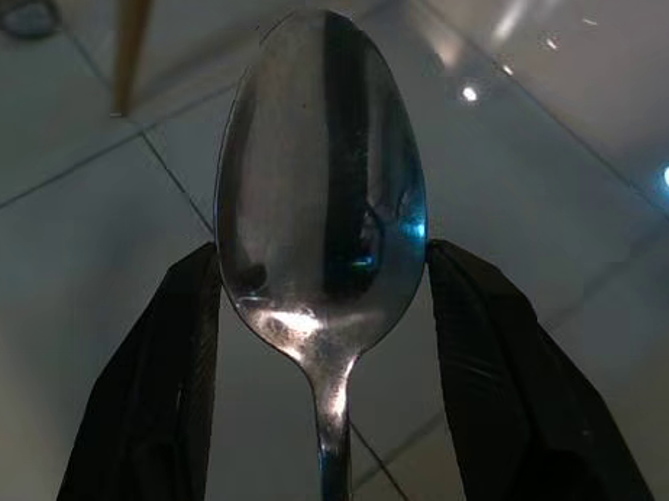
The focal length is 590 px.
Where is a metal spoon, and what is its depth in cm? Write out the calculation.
Position in the image: (322, 203)
Endpoints: (222, 275), (420, 275)
Apparent size = 420 − 222 = 198 px
Physical size ≈ 3.6 cm
Distance from the camera = focal length × physical size ÷ apparent size = 590 × 3.6 ÷ 198 = 10.7 cm
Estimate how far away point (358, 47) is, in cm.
11.7
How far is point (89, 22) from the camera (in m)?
0.96
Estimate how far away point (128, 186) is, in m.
0.83
